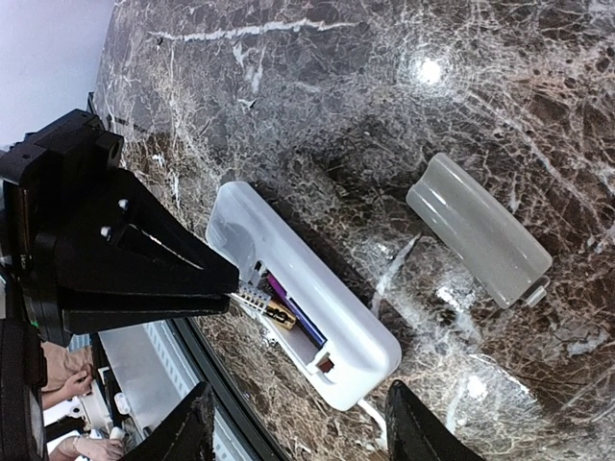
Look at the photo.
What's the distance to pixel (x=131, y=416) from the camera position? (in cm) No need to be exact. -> I'd estimate 57 centimetres.
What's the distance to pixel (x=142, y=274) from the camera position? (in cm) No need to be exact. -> I'd estimate 12 centimetres.
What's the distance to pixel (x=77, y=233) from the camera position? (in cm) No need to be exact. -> I'd estimate 10 centimetres.
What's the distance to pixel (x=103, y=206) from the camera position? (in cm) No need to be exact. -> I'd estimate 12 centimetres.
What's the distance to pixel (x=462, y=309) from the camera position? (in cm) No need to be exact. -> I'd estimate 11 centimetres.
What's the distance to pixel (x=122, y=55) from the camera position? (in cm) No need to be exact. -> I'd estimate 36 centimetres.
